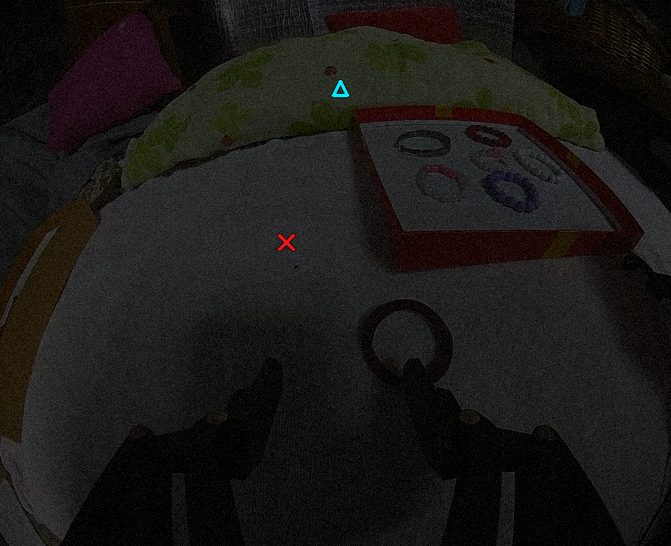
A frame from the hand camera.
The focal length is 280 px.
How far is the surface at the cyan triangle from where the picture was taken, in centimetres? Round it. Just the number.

31

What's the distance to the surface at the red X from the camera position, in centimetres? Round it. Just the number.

21

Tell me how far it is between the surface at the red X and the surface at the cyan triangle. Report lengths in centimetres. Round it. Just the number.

25

